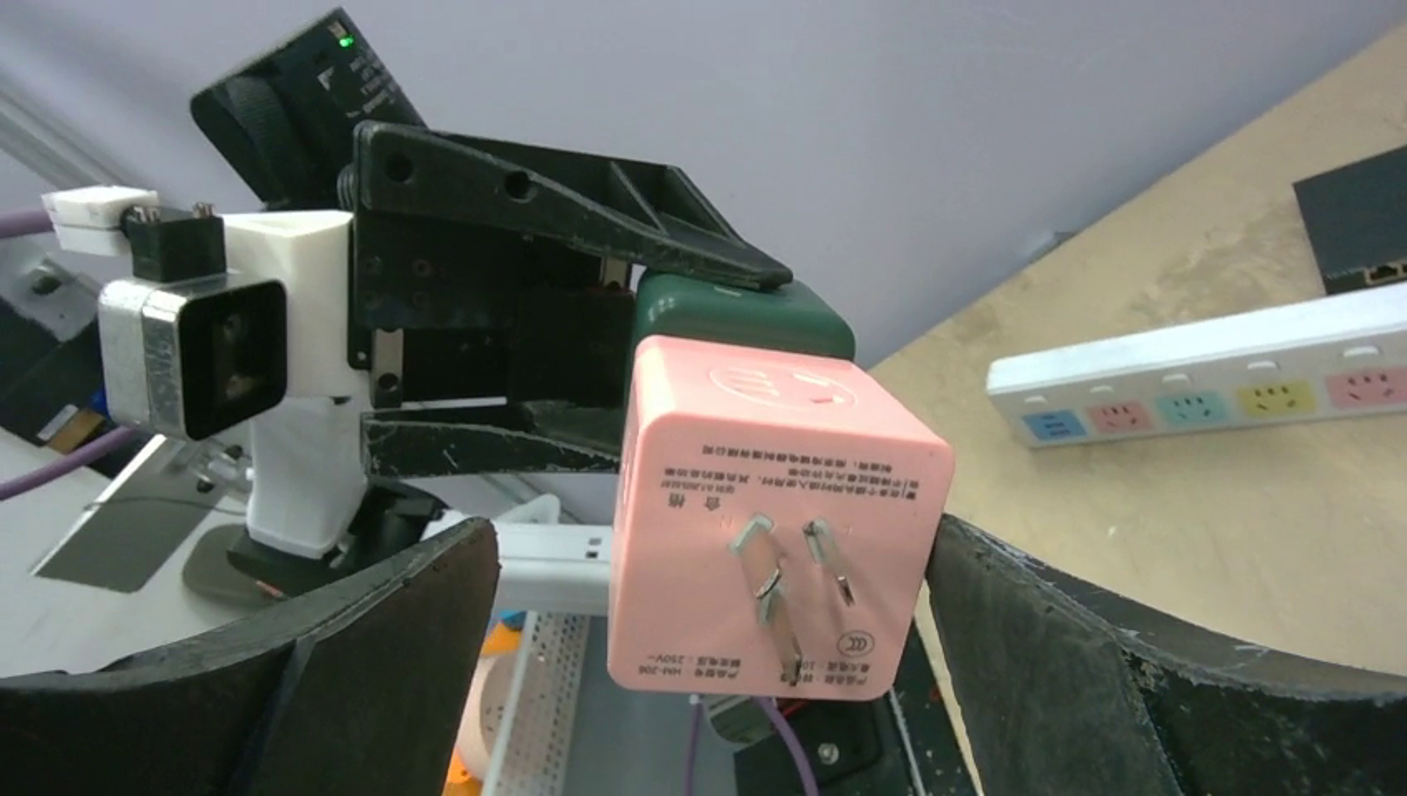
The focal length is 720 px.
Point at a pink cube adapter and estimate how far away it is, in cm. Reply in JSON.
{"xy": [774, 499], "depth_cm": 13.2}
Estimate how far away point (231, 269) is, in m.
0.210
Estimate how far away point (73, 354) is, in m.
0.905
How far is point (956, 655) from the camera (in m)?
0.124
